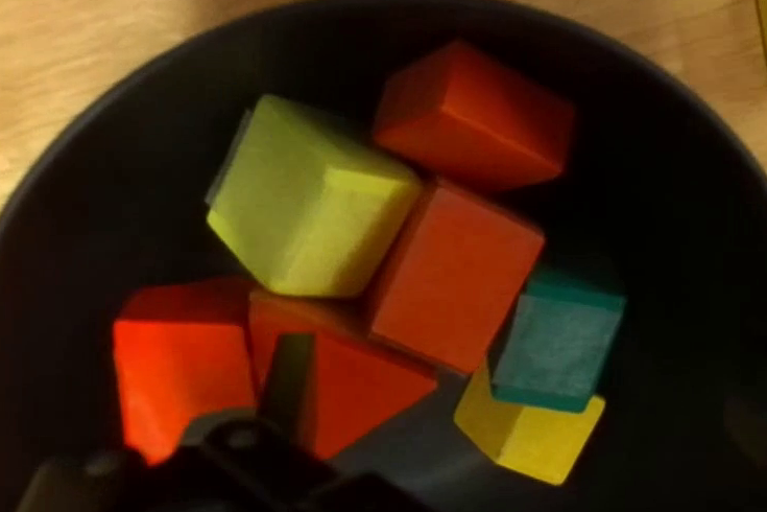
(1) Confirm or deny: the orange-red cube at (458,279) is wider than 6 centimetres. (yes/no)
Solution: No.
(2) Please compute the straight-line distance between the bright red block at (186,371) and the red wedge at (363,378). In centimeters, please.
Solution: ~3.7 centimetres.
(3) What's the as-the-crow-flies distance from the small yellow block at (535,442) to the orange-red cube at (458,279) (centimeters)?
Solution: ~5.7 centimetres.
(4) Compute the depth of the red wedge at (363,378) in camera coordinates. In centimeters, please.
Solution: ~16.6 centimetres.
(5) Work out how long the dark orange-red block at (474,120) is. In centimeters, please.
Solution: ~4.1 centimetres.
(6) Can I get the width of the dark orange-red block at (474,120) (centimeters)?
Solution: ~2.6 centimetres.
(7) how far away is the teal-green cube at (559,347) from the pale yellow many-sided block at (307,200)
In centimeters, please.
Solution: ~6.7 centimetres.
